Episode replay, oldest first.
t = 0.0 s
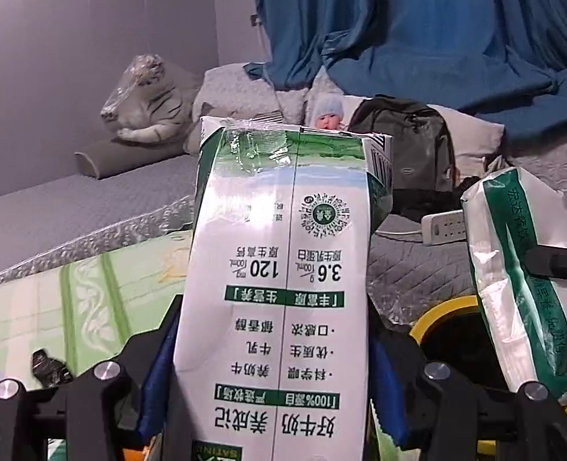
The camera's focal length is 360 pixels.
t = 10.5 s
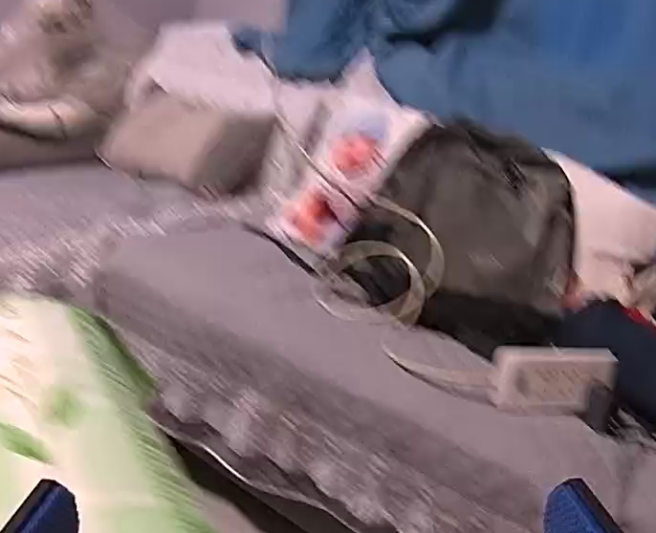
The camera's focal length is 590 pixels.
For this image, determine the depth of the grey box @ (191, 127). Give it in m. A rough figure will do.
1.62

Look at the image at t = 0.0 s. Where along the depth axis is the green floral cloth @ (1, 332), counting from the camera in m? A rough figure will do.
0.41

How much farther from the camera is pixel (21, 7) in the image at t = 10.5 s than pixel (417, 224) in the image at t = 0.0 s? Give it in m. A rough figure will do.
0.52

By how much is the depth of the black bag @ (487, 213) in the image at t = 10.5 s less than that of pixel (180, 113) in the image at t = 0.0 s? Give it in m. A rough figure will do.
0.91

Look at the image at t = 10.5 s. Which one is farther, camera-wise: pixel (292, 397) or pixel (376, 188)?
pixel (376, 188)

